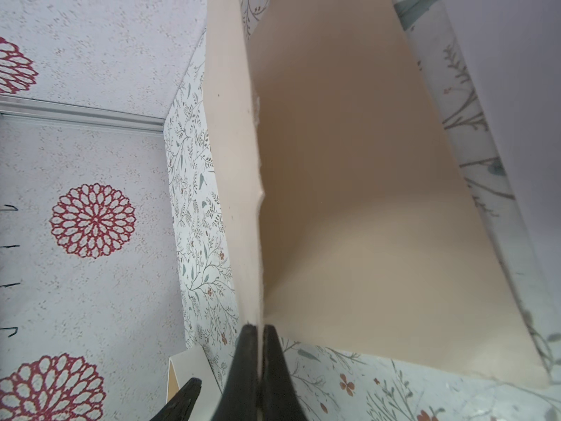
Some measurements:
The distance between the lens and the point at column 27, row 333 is 43.1 centimetres.
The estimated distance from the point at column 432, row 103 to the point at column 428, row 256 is 7.8 centimetres.
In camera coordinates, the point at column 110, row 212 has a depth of 55.6 centimetres.
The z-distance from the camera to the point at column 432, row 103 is 13.5 centimetres.
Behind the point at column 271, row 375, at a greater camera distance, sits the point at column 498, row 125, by 4.9 centimetres.
